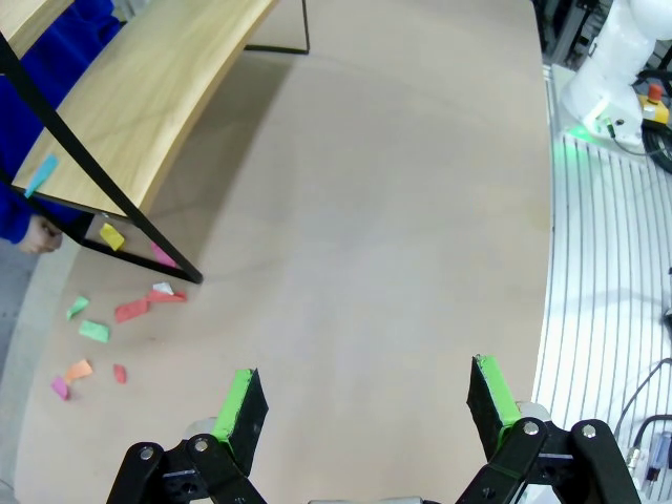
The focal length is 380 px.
The spot at pixel (369,473) and the spot at pixel (314,137): which one is nearer to the camera? Reply in plain English.
The spot at pixel (369,473) is closer.
So how far away from us is the spot at pixel (92,364) in this picture (m)? Reply in plain English.
Its depth is about 0.385 meters.
What's the camera's distance to the spot at pixel (215,22) (m)? Reply in plain English.
0.364 meters or so.
What is the depth value of the spot at pixel (356,357) (m)? Reply in plain English.
Around 0.389 meters.
distance camera the spot at pixel (40,148)
Give it in m. Reply in plain English.
The camera is 0.310 meters from the spot at pixel (40,148).
